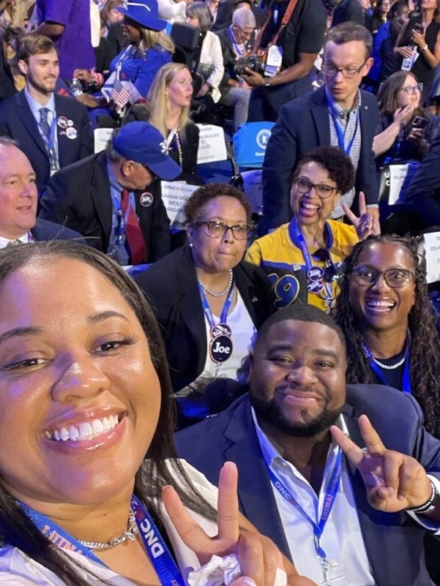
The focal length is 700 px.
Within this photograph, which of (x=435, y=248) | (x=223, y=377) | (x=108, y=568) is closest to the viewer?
(x=108, y=568)

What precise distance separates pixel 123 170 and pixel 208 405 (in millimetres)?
1532

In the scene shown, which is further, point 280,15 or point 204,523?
point 280,15

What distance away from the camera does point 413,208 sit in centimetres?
412

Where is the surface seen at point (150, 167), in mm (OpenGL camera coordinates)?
(-357, 643, -3618)

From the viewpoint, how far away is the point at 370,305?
2.56 m

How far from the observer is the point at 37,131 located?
13.5ft

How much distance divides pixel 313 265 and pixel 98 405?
8.03 ft

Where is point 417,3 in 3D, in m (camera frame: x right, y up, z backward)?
(2.18, 3.20, -7.80)

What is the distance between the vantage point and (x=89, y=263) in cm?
101

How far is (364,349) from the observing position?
255cm

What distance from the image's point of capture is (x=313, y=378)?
189cm

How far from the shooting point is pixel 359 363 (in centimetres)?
250

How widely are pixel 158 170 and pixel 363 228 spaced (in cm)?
109

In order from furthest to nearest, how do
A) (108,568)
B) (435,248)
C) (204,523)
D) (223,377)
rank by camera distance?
1. (435,248)
2. (223,377)
3. (204,523)
4. (108,568)

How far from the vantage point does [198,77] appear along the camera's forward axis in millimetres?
6124

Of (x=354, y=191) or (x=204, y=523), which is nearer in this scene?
(x=204, y=523)

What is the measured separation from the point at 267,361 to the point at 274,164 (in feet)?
6.57

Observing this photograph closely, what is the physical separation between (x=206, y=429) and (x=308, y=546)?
1.33 feet

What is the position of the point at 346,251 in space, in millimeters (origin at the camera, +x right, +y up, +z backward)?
(603, 199, -3351)

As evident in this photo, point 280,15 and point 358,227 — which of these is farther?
point 280,15

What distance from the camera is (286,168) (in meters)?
3.76

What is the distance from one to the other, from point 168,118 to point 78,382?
3.86 m
